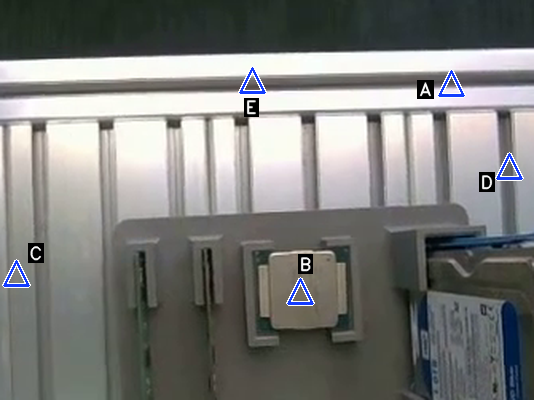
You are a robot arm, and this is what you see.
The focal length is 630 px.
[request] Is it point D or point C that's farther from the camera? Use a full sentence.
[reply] Of point D and point C, the camera is farther from point D.
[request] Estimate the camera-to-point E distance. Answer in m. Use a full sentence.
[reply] The z-distance from the camera to point E is 0.382 meters.
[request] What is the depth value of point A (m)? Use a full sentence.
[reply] The estimated depth of point A from the camera is 0.404 meters.
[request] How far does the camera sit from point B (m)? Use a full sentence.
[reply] Seen from the camera, point B lies at a depth of 0.351 meters.
